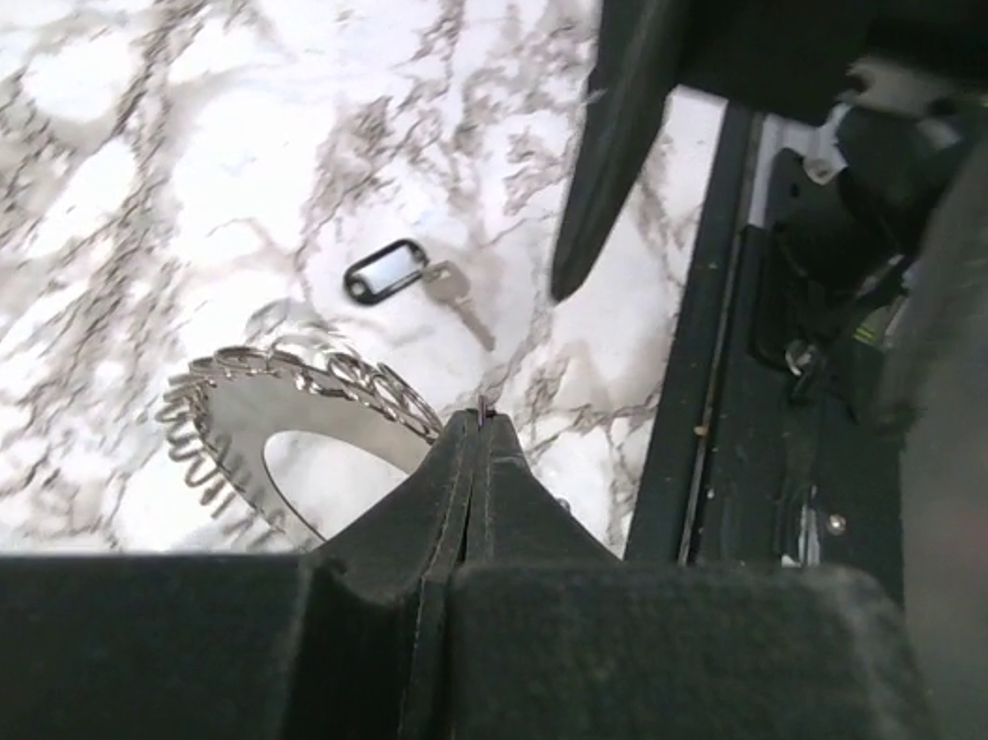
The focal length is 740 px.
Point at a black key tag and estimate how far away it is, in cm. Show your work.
Location: (392, 266)
Edges: (375, 253), (397, 292)
Span in the image = sqrt((397 - 375)^2 + (292 - 253)^2) = 45 px
Actual span ≈ 2.2 cm
Depth = focal length * actual span / span in the image = 740 * 2.2 / 45 = 36.2 cm
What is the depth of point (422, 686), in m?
0.055
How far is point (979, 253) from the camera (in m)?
0.118
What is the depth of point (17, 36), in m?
0.356
